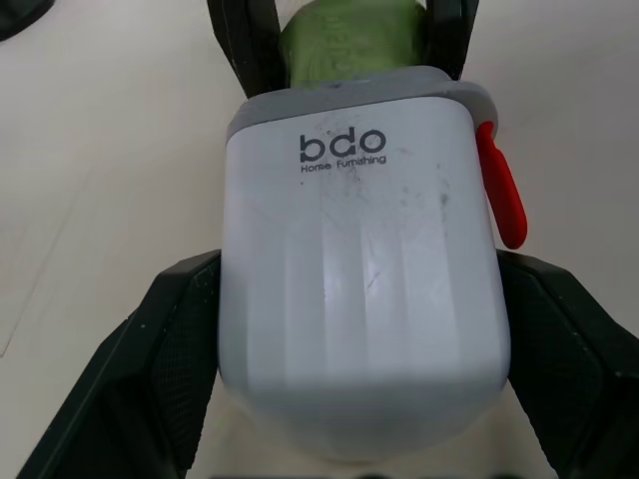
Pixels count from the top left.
How far away does pixel (514, 244) sit from the point where this was shot, in cm? Reply in plain English.
Roughly 9.5 centimetres.
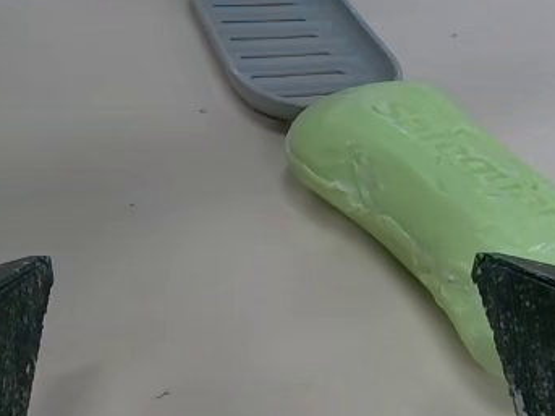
How far away does pixel (494, 165) sit from the point where this was shot, in cm? Reply in plain English.
Roughly 15.0 centimetres.
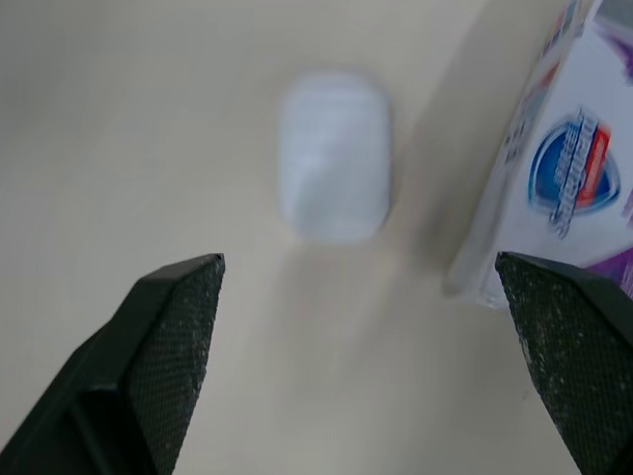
How far away does pixel (621, 274) sit from the point where this was shot, in cm? Reply in plain English.
Roughly 12.2 centimetres.
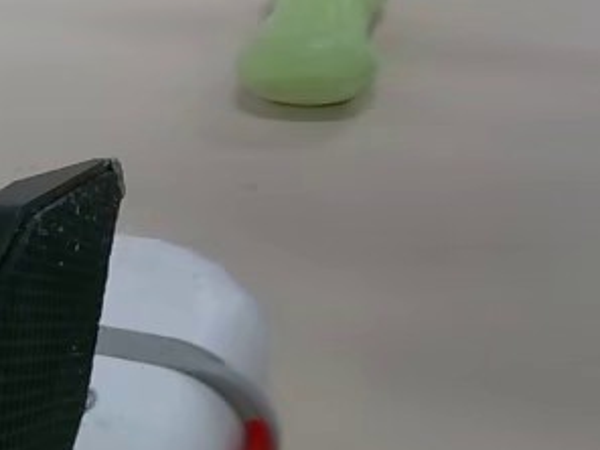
How far away does pixel (197, 424) sit from the point where this was shot, in cm? Reply in plain English.
Roughly 15.7 centimetres.
